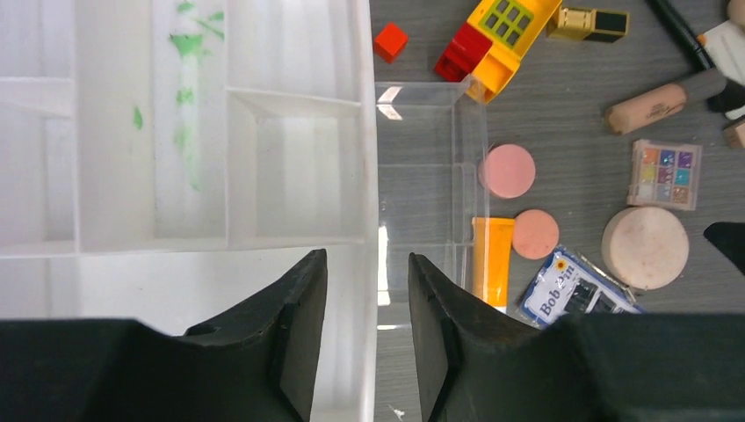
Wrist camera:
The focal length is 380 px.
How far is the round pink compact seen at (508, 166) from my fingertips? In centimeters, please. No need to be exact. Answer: roughly 28 centimeters
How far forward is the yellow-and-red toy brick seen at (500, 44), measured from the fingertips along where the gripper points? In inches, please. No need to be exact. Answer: roughly 10 inches
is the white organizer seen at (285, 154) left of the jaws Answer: yes
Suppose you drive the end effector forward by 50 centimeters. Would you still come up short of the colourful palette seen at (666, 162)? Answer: no
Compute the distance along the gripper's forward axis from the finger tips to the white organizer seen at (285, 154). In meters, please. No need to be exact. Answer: roughly 0.06 meters
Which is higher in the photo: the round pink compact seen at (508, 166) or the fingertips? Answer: the round pink compact seen at (508, 166)
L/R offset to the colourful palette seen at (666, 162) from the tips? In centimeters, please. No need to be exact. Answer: 32 centimeters to the right
